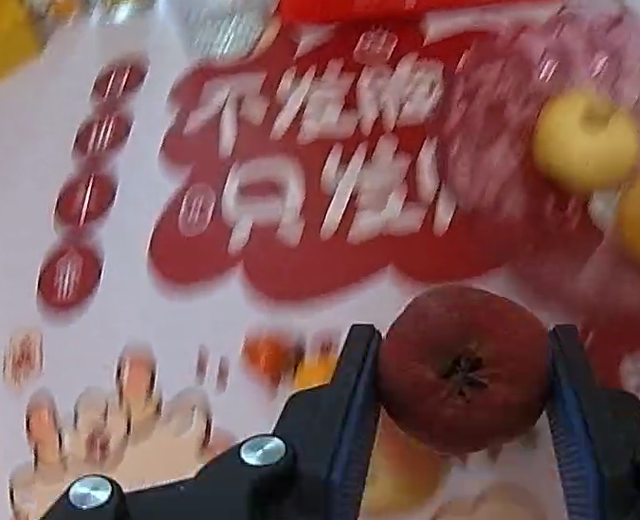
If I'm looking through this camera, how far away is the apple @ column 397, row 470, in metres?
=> 0.245
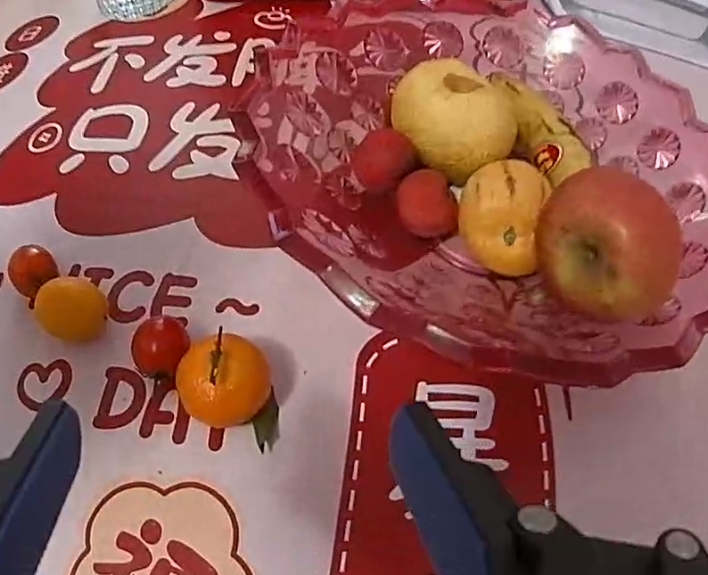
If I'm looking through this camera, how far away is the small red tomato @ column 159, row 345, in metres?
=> 0.223
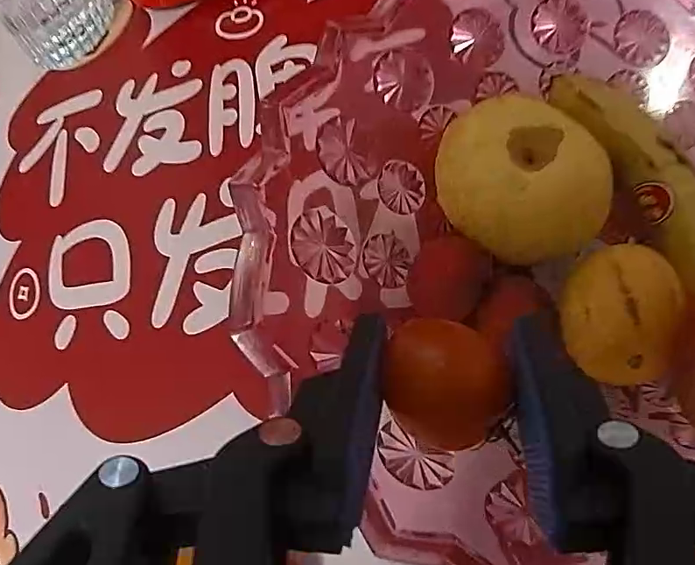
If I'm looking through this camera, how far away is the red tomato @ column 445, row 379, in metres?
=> 0.105
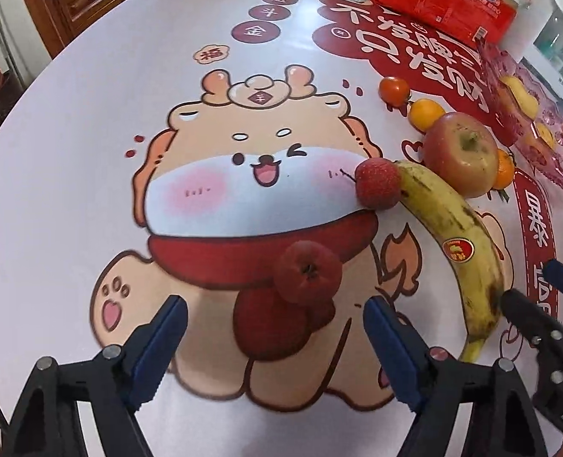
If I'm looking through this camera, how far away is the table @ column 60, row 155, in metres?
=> 0.160
